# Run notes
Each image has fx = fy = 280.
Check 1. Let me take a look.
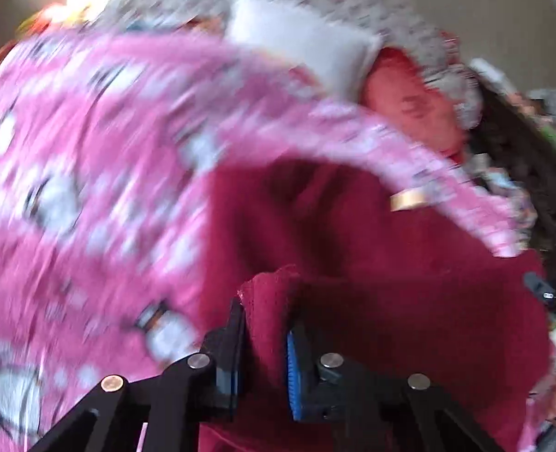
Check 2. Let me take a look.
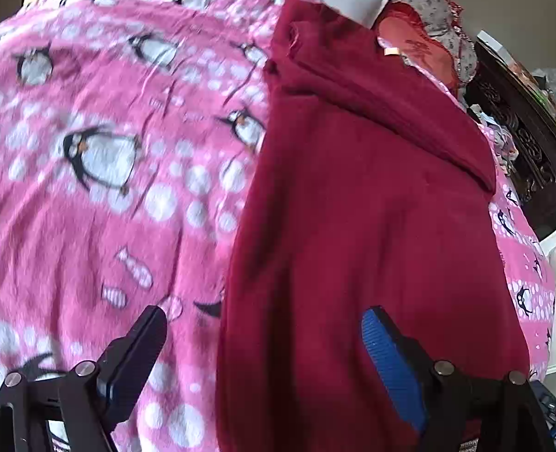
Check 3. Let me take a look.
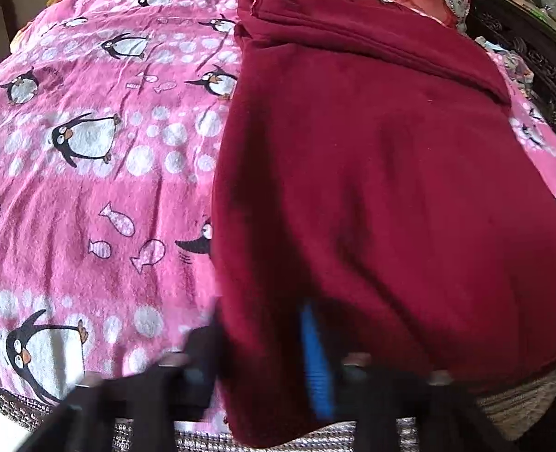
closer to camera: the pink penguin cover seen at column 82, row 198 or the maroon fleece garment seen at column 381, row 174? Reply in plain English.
Closer: the pink penguin cover
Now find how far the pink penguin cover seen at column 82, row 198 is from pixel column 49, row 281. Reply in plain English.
Close to 5.2 cm.
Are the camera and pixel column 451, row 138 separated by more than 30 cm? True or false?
false
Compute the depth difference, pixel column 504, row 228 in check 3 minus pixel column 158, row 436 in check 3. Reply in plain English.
Pixel column 504, row 228 in check 3 sits 11.9 cm further back.
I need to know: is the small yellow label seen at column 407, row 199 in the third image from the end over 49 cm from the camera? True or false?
false
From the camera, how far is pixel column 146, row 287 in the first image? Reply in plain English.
Pixel column 146, row 287 in the first image sits about 17.6 cm away.
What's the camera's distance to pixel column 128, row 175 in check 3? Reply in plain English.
It's 14.9 cm away.
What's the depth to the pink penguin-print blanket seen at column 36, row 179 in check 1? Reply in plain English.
That's 15.6 cm.
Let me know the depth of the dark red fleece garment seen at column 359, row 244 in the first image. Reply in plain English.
22.2 cm or so.
